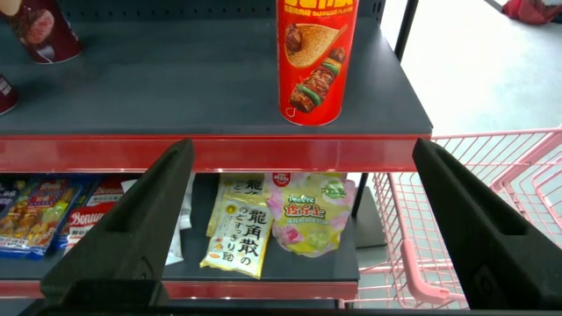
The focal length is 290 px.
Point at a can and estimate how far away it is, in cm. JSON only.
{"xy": [314, 21], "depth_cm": 21.4}
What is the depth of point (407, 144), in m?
0.29
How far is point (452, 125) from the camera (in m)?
1.70
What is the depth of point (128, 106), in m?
0.32
